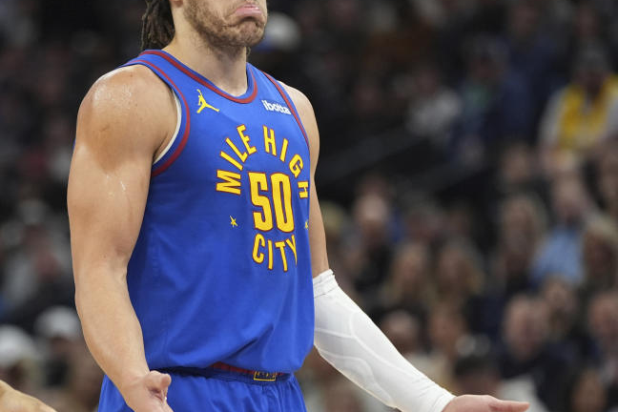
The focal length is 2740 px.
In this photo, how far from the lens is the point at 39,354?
21830mm

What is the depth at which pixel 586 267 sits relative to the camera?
17933mm

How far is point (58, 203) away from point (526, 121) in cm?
539

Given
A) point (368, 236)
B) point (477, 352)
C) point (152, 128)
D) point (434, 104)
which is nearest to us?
point (152, 128)

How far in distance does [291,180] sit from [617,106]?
13269 millimetres

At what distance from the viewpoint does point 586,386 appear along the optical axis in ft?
52.3

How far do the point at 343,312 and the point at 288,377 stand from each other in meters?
0.71

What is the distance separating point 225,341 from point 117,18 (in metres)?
22.2

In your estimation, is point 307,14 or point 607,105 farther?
point 307,14

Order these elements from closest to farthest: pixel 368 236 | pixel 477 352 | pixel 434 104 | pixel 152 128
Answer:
pixel 152 128, pixel 477 352, pixel 368 236, pixel 434 104

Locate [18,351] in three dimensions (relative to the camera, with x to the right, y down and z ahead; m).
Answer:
(-2.21, 1.11, 20.86)

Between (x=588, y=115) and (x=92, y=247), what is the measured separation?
14.5 meters

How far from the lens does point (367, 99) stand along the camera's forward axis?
25.3 metres

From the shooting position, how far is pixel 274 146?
855 cm

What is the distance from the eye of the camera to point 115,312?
300 inches

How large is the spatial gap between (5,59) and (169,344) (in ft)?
75.3

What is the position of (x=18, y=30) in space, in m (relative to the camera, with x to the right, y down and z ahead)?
(-3.37, -2.04, 31.78)

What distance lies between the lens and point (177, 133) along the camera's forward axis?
321 inches

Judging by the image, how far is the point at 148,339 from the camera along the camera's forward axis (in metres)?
8.00

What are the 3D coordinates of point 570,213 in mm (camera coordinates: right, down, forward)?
(1845, 50, 19306)

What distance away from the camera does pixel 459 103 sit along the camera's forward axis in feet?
83.9

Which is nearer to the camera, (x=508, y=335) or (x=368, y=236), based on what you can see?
(x=508, y=335)
